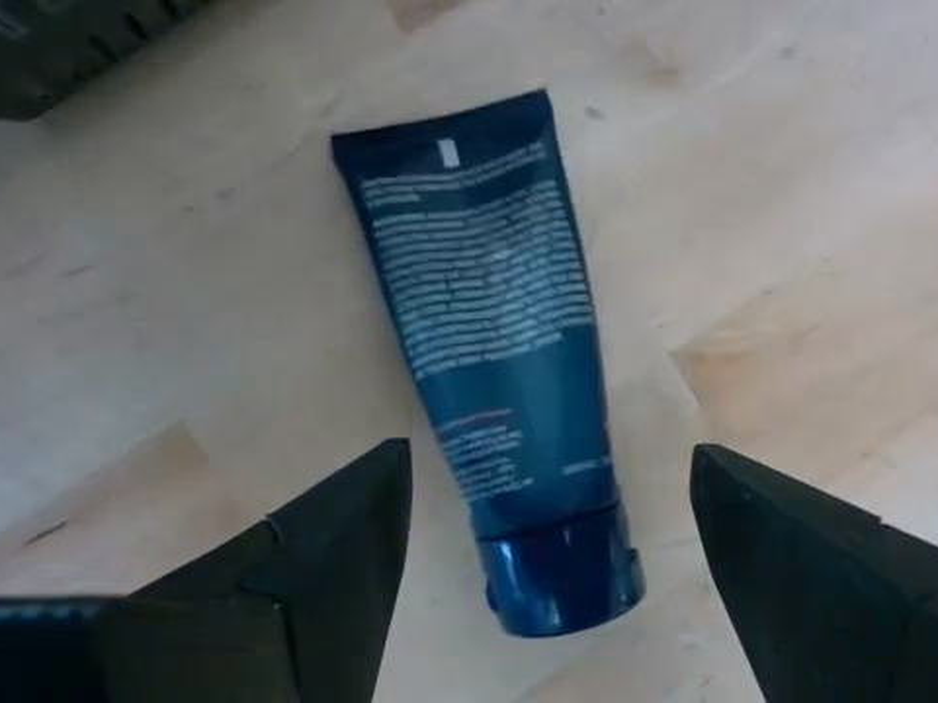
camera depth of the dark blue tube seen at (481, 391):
4.5 inches
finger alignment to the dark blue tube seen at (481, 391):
0.5 inches to the left / 0.4 inches up
